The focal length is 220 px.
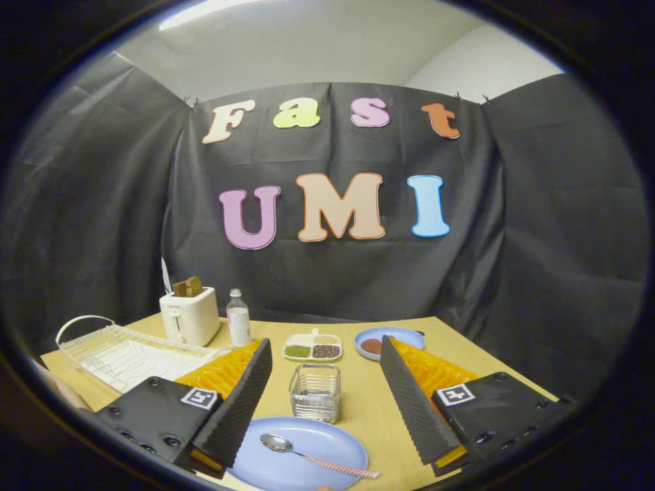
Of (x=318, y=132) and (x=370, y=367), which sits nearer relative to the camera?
(x=370, y=367)

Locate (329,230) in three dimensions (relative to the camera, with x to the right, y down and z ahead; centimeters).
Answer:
(0.7, -7.2, 95.1)

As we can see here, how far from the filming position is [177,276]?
1.00m

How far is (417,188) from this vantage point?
906mm

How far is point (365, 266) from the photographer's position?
92.3cm

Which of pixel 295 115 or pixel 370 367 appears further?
pixel 295 115

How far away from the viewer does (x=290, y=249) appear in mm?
971

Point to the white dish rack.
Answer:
(127, 354)

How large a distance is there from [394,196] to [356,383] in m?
0.83

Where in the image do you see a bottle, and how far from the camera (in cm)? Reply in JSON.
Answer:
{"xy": [238, 318], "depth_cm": 53.9}

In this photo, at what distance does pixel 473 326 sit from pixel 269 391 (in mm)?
875

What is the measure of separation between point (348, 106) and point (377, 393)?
53.28 inches

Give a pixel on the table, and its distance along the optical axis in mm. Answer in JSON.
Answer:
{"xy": [379, 409], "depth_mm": 291}

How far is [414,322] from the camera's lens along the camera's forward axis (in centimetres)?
72.8

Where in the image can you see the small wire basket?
(315, 392)

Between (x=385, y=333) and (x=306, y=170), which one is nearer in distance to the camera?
(x=385, y=333)

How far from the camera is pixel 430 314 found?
0.83 meters

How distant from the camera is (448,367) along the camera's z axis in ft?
0.29

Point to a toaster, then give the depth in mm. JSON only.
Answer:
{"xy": [190, 314], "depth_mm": 502}

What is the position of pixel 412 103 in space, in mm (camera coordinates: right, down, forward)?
(463, -913, 931)

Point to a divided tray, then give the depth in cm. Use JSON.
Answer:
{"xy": [312, 348], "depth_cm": 54.7}

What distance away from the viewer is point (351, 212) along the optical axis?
3.089 ft

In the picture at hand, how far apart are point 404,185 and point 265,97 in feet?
3.41
